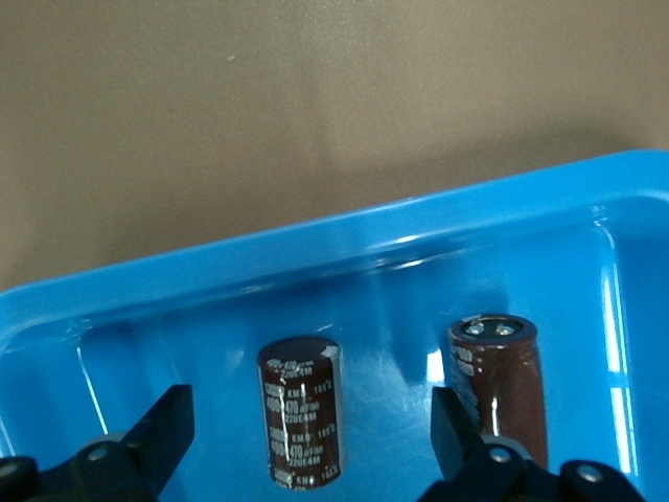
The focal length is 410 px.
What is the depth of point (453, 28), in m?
0.143
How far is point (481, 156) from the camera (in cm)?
15.0
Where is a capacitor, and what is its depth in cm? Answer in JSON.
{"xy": [301, 409], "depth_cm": 13.7}
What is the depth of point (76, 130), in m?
0.150
